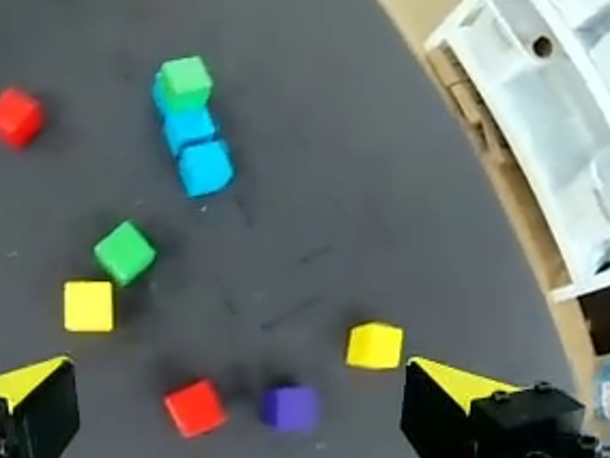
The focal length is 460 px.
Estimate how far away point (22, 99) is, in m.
0.310
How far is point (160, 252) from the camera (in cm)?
33.6
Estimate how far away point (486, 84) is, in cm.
147.6
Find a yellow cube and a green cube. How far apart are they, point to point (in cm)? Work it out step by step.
Yellow cube: pixel (374, 340), depth ≈ 33.2 cm
Green cube: pixel (183, 80), depth ≈ 32.7 cm
Difference across the image ≈ 24.5 cm
Depth difference = 33.2 − 32.7 = 0.5 cm
Straight-line distance = √(difference across the image² + depth difference²) = √(24.5² + 0.5²) = 24.5 cm
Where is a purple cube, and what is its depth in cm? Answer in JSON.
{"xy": [293, 405], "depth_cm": 29.4}
